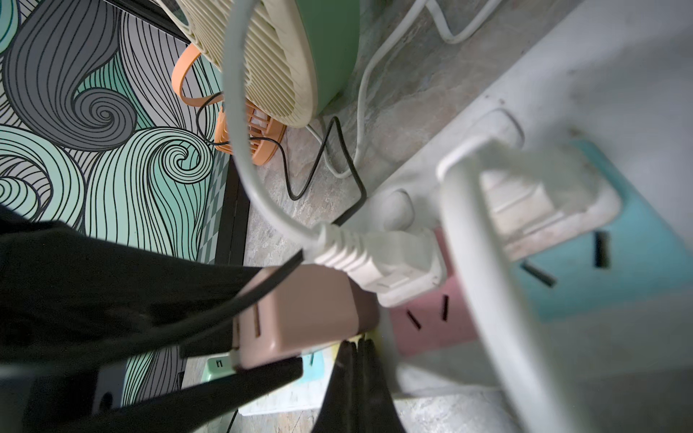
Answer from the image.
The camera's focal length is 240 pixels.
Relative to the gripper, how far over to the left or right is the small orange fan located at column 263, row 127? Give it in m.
0.122m left.

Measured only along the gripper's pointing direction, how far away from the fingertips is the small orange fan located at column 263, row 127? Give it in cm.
27.5cm.

